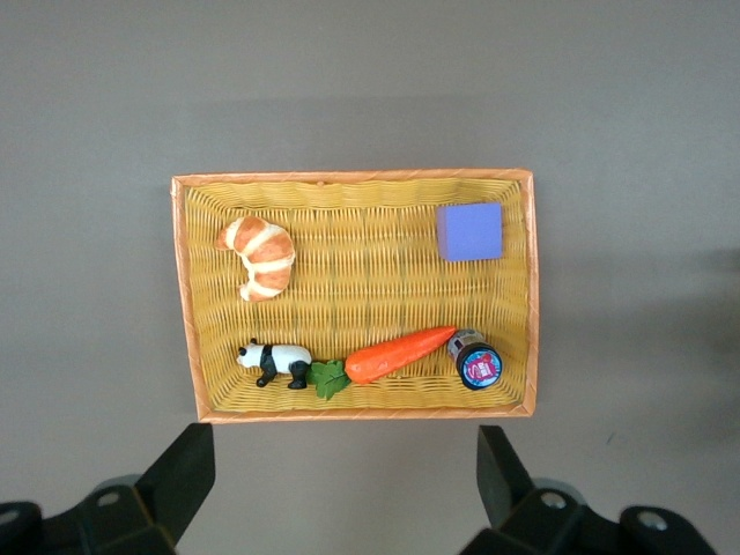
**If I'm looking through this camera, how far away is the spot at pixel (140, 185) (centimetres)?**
54.0

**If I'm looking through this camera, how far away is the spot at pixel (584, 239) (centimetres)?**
55.7

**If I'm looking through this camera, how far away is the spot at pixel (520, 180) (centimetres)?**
48.7

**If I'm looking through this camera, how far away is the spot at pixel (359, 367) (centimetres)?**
53.4

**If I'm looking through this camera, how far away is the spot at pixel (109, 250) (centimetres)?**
55.0

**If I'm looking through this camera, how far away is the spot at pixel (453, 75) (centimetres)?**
52.8

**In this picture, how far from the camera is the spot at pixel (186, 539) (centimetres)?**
60.6

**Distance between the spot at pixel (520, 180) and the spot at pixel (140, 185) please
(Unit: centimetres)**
44.6

